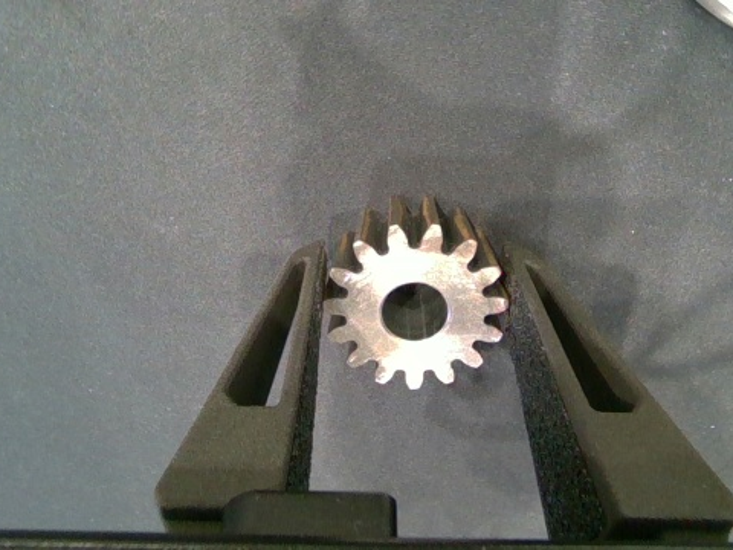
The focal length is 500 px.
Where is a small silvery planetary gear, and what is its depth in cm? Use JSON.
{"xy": [416, 272], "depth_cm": 11.2}
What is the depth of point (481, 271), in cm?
11.3
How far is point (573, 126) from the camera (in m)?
0.118
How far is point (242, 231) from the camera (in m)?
0.132
